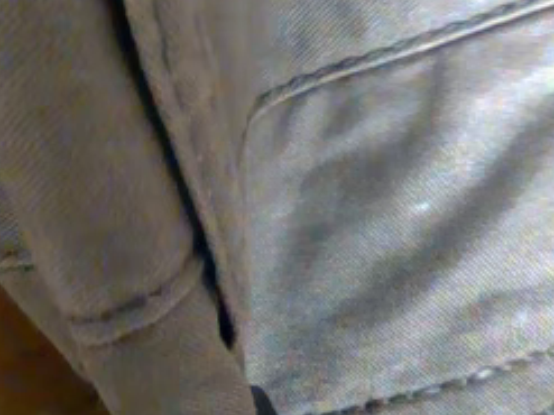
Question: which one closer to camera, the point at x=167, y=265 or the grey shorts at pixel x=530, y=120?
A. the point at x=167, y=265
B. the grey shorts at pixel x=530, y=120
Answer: A.

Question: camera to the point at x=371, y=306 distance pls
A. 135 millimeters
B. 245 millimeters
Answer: A.

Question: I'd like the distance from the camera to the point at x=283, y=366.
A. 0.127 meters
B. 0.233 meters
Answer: A.

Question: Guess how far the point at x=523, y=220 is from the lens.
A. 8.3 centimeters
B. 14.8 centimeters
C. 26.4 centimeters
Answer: B.

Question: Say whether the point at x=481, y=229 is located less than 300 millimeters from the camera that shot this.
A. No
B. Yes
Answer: B.

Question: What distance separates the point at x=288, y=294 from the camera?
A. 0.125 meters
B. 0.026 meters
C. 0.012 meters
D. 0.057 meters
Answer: A.

